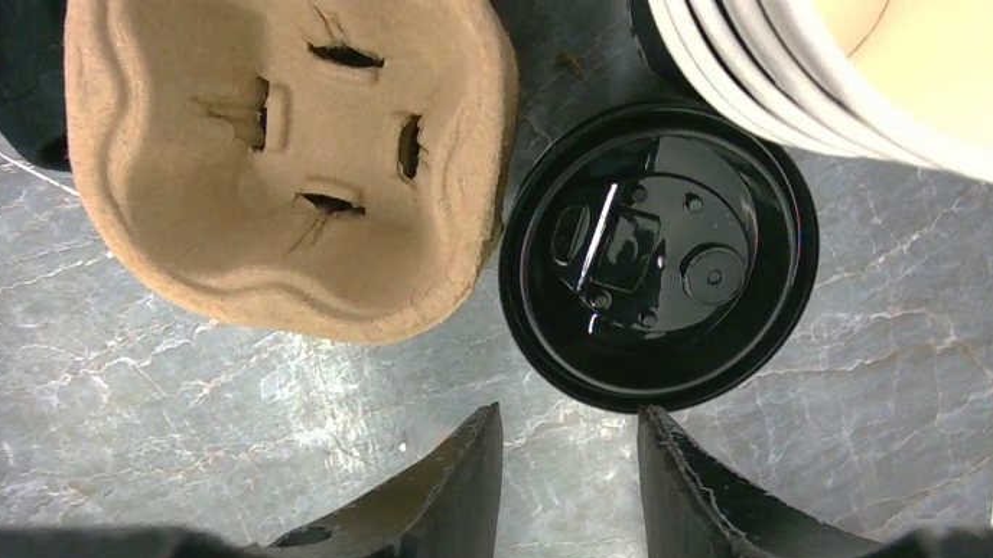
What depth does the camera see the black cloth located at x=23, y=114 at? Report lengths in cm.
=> 19.4 centimeters
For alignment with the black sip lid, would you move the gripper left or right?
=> Right
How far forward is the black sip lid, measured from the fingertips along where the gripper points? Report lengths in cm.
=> 5.5 centimeters
